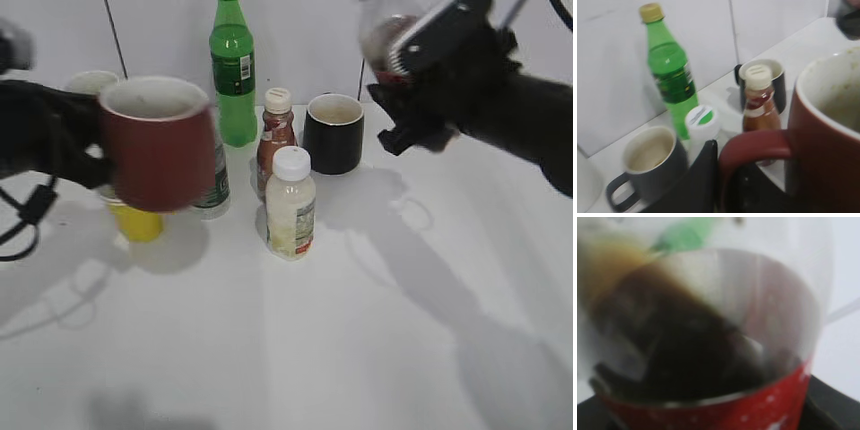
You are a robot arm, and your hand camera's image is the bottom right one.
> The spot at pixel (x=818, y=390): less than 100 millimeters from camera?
yes
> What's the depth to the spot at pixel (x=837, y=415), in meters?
0.058 meters
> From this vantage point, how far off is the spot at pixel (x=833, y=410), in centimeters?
6.2 centimeters
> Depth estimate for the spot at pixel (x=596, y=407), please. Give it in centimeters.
6.7 centimeters
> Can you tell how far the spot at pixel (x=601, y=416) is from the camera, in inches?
2.4 inches
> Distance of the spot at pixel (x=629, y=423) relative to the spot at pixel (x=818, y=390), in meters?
0.061 meters
